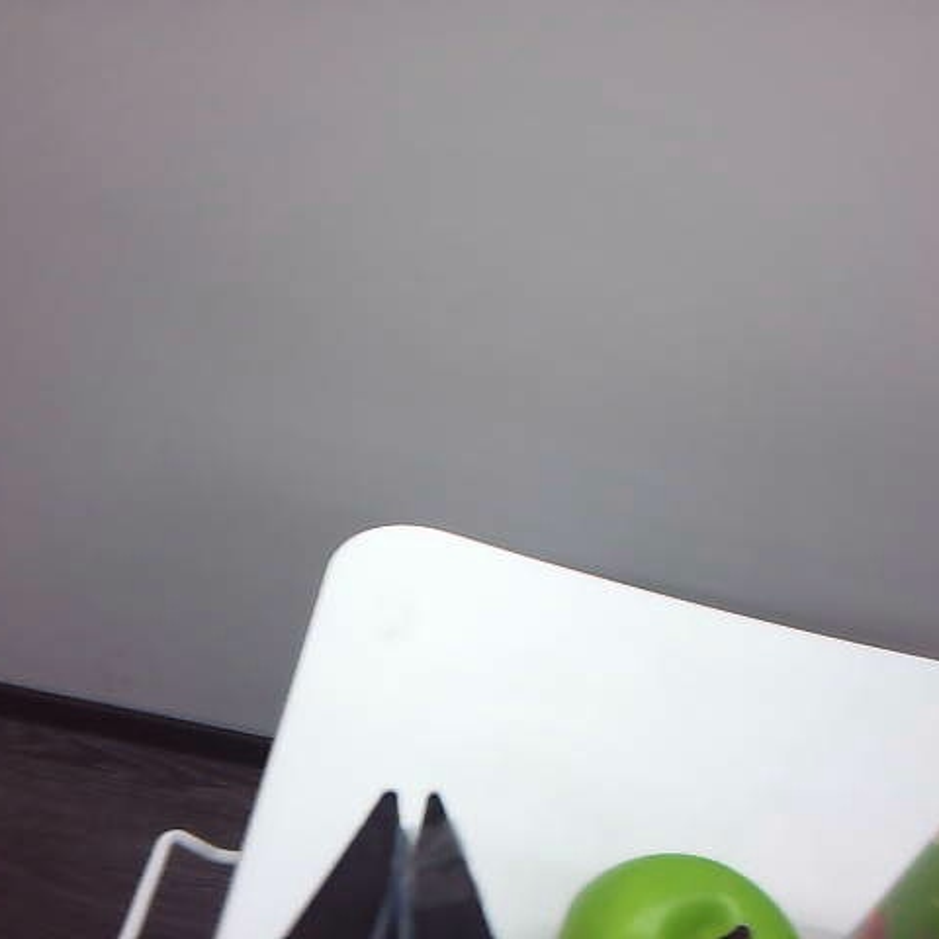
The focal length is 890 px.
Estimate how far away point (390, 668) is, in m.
0.41
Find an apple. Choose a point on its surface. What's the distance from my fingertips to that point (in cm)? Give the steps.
Where the fingertips would meet: at (407, 827), depth ≈ 9.5 cm
Apple: at (662, 894), depth ≈ 27.0 cm
Forward = object depth − fingertip depth = 27.0 − 9.5 = 17.5 cm
Right of the fingertips ≈ 6.0 cm
Down from the fingertips ≈ 9.0 cm
Total distance = √(forward² + right² + down²) = √(17.5² + 6.0² + 9.0²) = 20.6 cm
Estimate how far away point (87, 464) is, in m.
0.90
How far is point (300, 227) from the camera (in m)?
0.75
